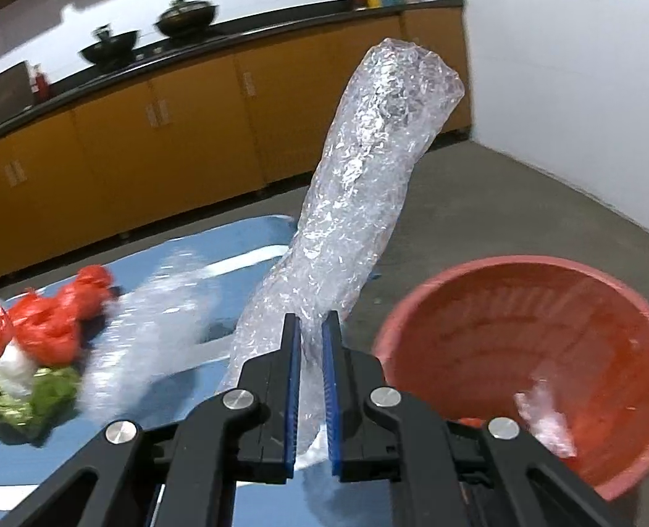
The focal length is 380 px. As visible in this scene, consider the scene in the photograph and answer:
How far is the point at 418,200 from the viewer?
1.532m

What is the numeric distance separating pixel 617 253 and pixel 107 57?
223.8 cm

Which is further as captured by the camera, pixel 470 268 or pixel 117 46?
pixel 117 46

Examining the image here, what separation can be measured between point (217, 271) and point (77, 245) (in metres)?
1.575

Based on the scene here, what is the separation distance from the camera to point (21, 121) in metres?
1.212

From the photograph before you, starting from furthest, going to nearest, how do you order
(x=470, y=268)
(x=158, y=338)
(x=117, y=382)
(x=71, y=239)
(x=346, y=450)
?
(x=71, y=239), (x=470, y=268), (x=158, y=338), (x=117, y=382), (x=346, y=450)

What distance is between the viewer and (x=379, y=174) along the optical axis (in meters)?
0.121

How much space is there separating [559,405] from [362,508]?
321 mm

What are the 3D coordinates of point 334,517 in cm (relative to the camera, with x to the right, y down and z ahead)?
(0.8, 16.3, 20.5)

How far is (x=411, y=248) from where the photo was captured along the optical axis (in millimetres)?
1286

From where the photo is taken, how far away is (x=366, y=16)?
1.451m

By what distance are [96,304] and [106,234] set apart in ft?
4.759

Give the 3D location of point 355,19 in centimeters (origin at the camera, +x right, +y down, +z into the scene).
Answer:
(14.9, -107.8, 144.6)

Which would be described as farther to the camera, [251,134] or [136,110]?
[251,134]

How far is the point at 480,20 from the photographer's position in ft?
4.766

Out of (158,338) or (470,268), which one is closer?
(158,338)

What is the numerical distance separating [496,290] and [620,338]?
0.514ft

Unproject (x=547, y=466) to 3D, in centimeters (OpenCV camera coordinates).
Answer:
(4.0, 3.8, 5.4)

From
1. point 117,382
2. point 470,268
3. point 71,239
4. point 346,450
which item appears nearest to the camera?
point 346,450

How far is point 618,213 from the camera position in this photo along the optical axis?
117.5 cm

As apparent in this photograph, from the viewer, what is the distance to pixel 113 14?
151.7 centimetres

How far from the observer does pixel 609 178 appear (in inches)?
45.41

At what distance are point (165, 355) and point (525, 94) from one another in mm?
1738
